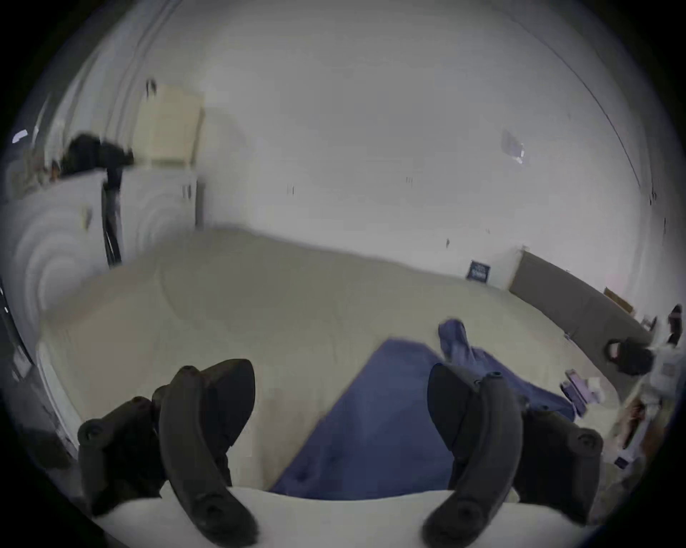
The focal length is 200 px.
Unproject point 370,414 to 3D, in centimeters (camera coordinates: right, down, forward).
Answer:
(4.4, 22.4, 27.5)

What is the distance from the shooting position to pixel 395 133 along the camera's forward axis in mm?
914

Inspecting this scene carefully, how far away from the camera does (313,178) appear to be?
103.6cm

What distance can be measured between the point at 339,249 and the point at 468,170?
929 mm

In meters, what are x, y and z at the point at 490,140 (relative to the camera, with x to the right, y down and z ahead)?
(0.915, -0.842, 0.859)

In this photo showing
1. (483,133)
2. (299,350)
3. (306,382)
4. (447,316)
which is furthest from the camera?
(483,133)

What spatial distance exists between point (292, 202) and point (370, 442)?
113.6 cm

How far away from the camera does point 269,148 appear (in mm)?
972

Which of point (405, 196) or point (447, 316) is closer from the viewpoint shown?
point (447, 316)

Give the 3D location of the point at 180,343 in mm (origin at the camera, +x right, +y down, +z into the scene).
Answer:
(-318, 134, 300)

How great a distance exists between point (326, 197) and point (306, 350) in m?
0.91

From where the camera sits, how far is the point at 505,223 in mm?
1049

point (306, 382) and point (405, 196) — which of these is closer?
point (306, 382)

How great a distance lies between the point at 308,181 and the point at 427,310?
2.939ft

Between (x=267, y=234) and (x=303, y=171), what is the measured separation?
0.43 meters

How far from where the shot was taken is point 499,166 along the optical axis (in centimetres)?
91.7

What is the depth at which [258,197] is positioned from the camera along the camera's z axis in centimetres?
108.4

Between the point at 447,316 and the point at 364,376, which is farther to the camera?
the point at 447,316

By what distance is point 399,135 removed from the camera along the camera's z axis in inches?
36.05

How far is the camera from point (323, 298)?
58.1 cm

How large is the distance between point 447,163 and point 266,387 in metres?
1.29

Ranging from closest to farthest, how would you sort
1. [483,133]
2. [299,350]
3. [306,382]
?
[306,382] → [299,350] → [483,133]

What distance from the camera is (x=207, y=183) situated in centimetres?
105.1
